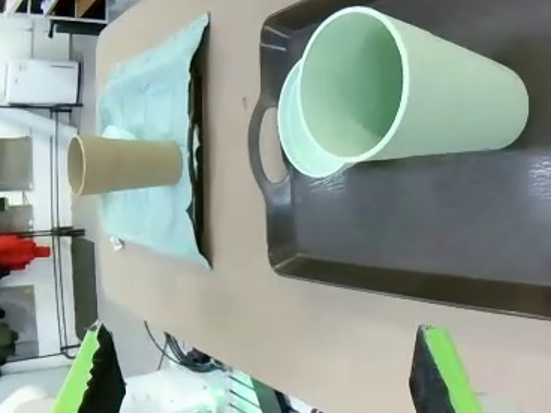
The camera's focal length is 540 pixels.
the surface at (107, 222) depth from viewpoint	103.6 cm
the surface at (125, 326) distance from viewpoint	348.8 cm
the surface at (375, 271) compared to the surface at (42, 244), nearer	The surface at (375, 271)
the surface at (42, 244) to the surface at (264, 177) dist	401.0 cm
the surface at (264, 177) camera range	61.2 cm
